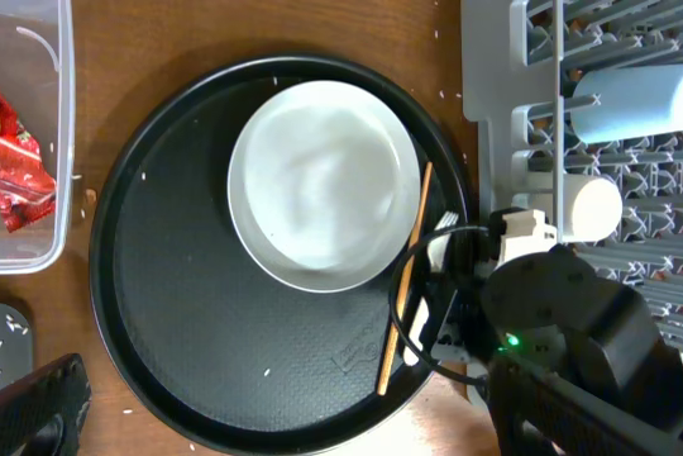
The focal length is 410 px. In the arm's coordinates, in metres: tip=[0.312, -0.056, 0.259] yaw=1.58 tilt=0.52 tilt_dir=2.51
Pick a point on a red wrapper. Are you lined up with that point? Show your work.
Red wrapper: at (1, 165)
Where the gripper would land: (188, 253)
Offset right in the image ≈ -0.131 m
Offset up in the image ≈ 0.067 m
Image right, in the arm's axes = (cos(yaw), sin(yaw)) = (cos(1.58), sin(1.58)) = (-0.009, 1.000)
Image up, in the arm's axes = (-sin(yaw), cos(yaw)) = (-1.000, -0.009)
Move = offset right · image right + offset up · image up = -0.131 · (-0.009, 1.000) + 0.067 · (-1.000, -0.009) = (-0.066, -0.132) m
Goal = tip + move = (0.312, -0.056) + (-0.066, -0.132) = (0.246, -0.188) m
Length of the move = √((-0.066)² + (-0.132)²) = 0.148 m
Lined up (within 0.02 m)? 0.148 ≥ 0.02, so no
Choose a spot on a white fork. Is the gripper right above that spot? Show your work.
White fork: at (436, 248)
Where the gripper would land: (188, 253)
Offset right in the image ≈ 0.248 m
Offset up in the image ≈ 0.000 m
Image right, in the arm's axes = (cos(yaw), sin(yaw)) = (cos(1.58), sin(1.58)) = (-0.009, 1.000)
Image up, in the arm's axes = (-sin(yaw), cos(yaw)) = (-1.000, -0.009)
Move = offset right · image right + offset up · image up = 0.248 · (-0.009, 1.000) + 0.000 · (-1.000, -0.009) = (-0.002, 0.248) m
Goal = tip + move = (0.312, -0.056) + (-0.002, 0.248) = (0.310, 0.192) m
Length of the move = √((-0.002)² + 0.248²) = 0.248 m
Lined up (within 0.02 m)? 0.248 ≥ 0.02, so no
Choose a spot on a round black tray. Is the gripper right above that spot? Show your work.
Round black tray: at (246, 354)
Where the gripper would land: (188, 253)
Offset right in the image ≈ 0.051 m
Offset up in the image ≈ -0.092 m
Image right, in the arm's axes = (cos(yaw), sin(yaw)) = (cos(1.58), sin(1.58)) = (-0.009, 1.000)
Image up, in the arm's axes = (-sin(yaw), cos(yaw)) = (-1.000, -0.009)
Move = offset right · image right + offset up · image up = 0.051 · (-0.009, 1.000) + (-0.092) · (-1.000, -0.009) = (0.092, 0.052) m
Goal = tip + move = (0.312, -0.056) + (0.092, 0.052) = (0.404, -0.004) m
Length of the move = √(0.092² + 0.052²) = 0.106 m
Lined up (within 0.02 m)? 0.106 ≥ 0.02, so no
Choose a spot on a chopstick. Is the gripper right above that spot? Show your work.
Chopstick: at (429, 169)
Where the gripper would land: (188, 253)
Offset right in the image ≈ 0.237 m
Offset up in the image ≈ 0.080 m
Image right, in the arm's axes = (cos(yaw), sin(yaw)) = (cos(1.58), sin(1.58)) = (-0.009, 1.000)
Image up, in the arm's axes = (-sin(yaw), cos(yaw)) = (-1.000, -0.009)
Move = offset right · image right + offset up · image up = 0.237 · (-0.009, 1.000) + 0.080 · (-1.000, -0.009) = (-0.082, 0.236) m
Goal = tip + move = (0.312, -0.056) + (-0.082, 0.236) = (0.230, 0.180) m
Length of the move = √((-0.082)² + 0.236²) = 0.250 m
Lined up (within 0.02 m)? 0.250 ≥ 0.02, so no
